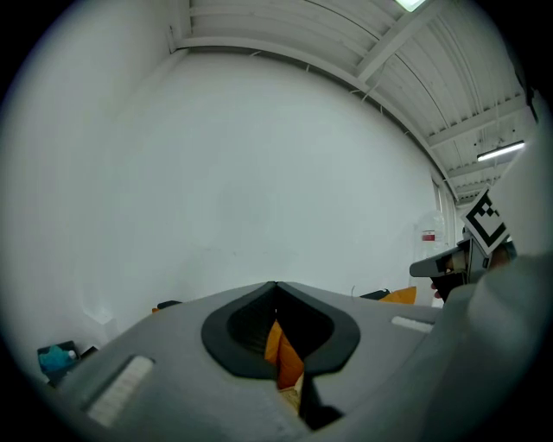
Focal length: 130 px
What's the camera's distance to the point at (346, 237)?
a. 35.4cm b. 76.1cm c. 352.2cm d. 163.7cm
b.
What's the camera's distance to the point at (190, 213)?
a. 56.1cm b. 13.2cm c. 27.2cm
a.
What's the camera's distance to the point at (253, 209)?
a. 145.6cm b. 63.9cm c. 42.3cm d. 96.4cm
b.
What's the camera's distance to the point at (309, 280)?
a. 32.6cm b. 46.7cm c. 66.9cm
c.
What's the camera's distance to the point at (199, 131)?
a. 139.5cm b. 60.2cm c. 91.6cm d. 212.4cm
b.
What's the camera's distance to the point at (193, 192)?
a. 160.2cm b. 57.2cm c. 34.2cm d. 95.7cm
b.
